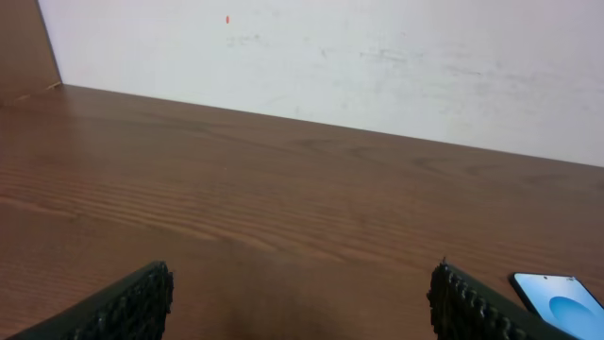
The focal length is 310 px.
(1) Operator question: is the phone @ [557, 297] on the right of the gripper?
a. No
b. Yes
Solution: b. Yes
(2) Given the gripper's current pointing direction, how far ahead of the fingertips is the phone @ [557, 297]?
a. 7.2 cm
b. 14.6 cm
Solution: b. 14.6 cm
